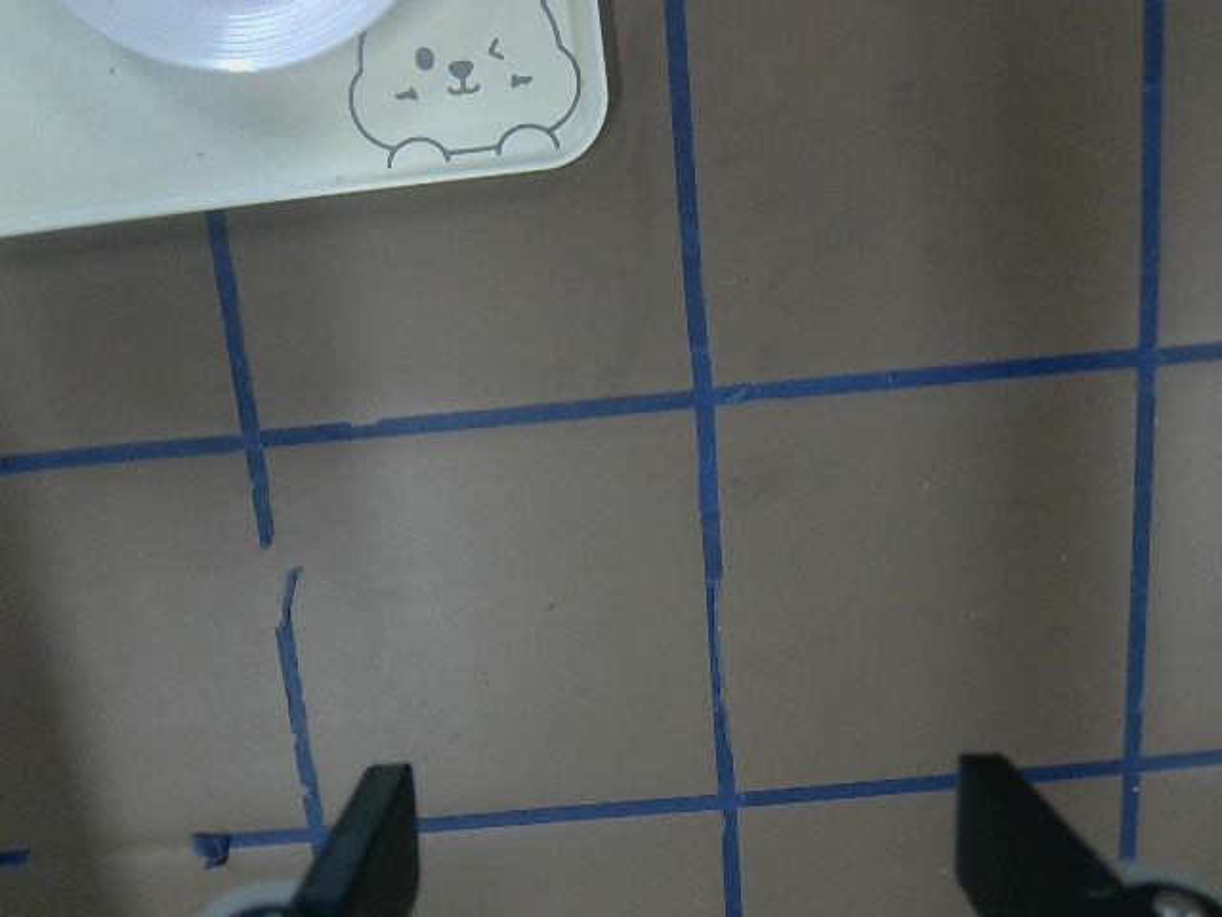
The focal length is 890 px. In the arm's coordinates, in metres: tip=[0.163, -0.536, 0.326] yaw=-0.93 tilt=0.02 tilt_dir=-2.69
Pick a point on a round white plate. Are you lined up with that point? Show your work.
Round white plate: pixel (235, 37)
Where the gripper would land: (640, 486)
Error right in the image ≈ -0.195 m
Error up in the image ≈ 0.232 m
Image right, in the arm's axes = (cos(yaw), sin(yaw)) = (cos(-0.93), sin(-0.93)) = (0.598, -0.802)
Image up, in the arm's axes = (-sin(yaw), cos(yaw)) = (0.802, 0.598)
Move = error right × image right + error up × image up = -0.195 × (0.598, -0.802) + 0.232 × (0.802, 0.598) = (0.069, 0.295) m
New position = tip + move = (0.163, -0.536) + (0.069, 0.295) = (0.232, -0.241) m
Length of the move = √(0.069² + 0.295²) = 0.303 m
Lined up (within 0.02 m)? 0.303 ≥ 0.02, so no
